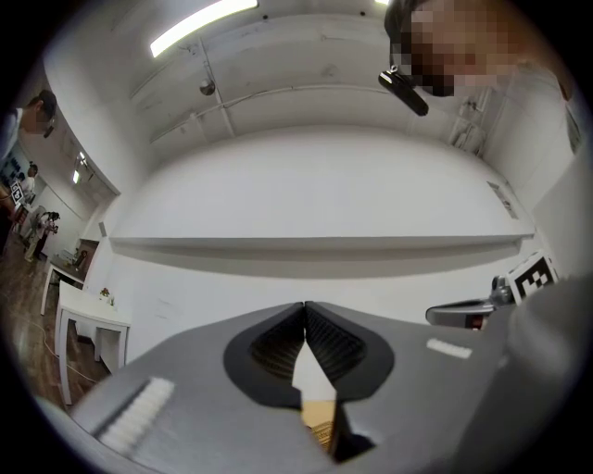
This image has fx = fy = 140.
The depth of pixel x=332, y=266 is 28.0 inches.
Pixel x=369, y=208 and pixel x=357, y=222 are 4.9 inches apart.
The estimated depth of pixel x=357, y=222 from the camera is 25.2 inches.
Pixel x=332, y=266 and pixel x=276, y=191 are 21.4 inches apart.
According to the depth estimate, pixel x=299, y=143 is 45.6 inches from the camera.
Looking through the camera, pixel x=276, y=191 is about 32.3 inches away.
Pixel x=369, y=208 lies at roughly 26.8 inches from the camera.
